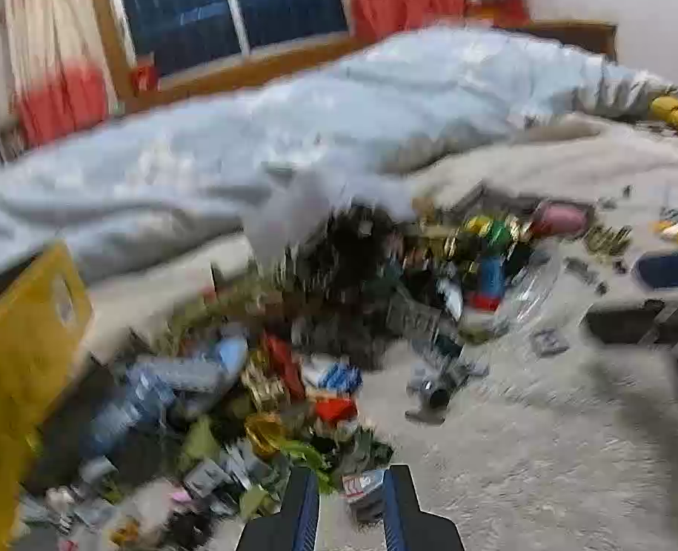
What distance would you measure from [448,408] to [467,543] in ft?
0.228

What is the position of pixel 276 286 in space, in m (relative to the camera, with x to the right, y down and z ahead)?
(-0.036, 0.006, 0.263)

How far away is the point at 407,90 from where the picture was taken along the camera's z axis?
698 millimetres

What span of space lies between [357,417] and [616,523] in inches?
4.78

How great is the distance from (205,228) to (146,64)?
2.466m

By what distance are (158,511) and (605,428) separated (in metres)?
0.196

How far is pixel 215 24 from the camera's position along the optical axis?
98.16 inches

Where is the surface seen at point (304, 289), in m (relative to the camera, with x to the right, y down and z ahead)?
(-0.020, 0.008, 0.261)

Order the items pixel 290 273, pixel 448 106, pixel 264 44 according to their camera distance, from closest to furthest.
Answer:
1. pixel 290 273
2. pixel 448 106
3. pixel 264 44

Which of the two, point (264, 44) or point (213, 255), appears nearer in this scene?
point (213, 255)

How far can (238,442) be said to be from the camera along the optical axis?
193mm

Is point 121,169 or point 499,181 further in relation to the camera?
point 121,169

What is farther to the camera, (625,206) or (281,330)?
(625,206)

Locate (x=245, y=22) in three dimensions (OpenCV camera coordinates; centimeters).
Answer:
(-58.1, -162.6, 253.2)

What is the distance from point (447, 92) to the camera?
0.684 meters

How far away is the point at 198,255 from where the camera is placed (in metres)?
0.506

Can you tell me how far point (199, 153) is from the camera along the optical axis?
639 mm

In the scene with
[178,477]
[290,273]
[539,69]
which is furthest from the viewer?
[539,69]

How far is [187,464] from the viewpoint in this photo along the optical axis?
18.2 cm

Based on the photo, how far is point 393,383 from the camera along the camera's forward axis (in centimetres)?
21.6

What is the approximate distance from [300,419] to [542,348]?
123 millimetres

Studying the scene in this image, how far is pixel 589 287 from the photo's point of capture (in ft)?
0.823

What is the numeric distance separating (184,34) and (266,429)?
295.2 cm
